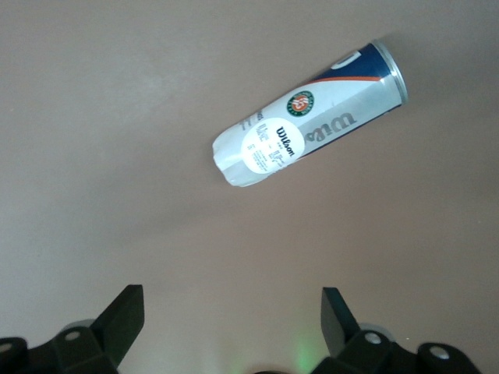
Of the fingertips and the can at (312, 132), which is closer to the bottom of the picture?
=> The fingertips are nearer the bottom of the picture than the can at (312, 132).
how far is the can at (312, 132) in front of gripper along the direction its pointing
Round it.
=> Close to 17 cm.
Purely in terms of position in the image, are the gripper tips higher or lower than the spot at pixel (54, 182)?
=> In the image, the gripper tips appear lower than the spot at pixel (54, 182).
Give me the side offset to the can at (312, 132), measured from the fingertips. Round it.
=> That's 7 cm right.
